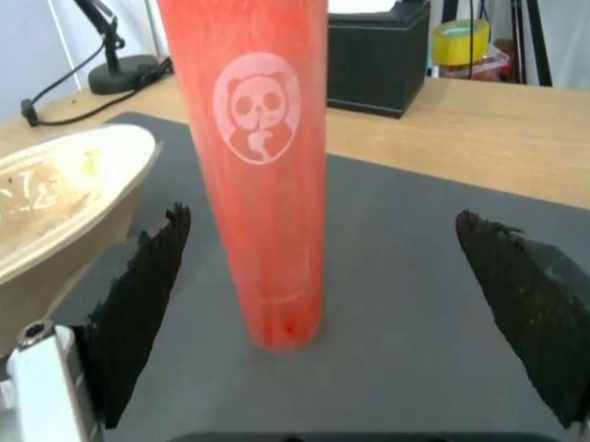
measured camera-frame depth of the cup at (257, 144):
0.135 m
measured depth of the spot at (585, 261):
0.227 m
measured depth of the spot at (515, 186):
0.299 m
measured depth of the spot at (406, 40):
0.386 m
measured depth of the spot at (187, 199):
0.323 m
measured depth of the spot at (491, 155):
0.342 m
